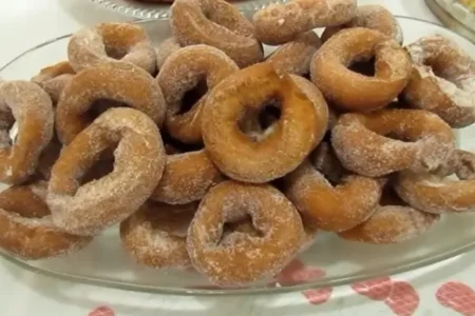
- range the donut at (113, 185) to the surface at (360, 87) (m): 0.15
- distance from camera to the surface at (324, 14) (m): 0.69
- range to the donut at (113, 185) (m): 0.65
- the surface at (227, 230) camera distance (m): 0.67
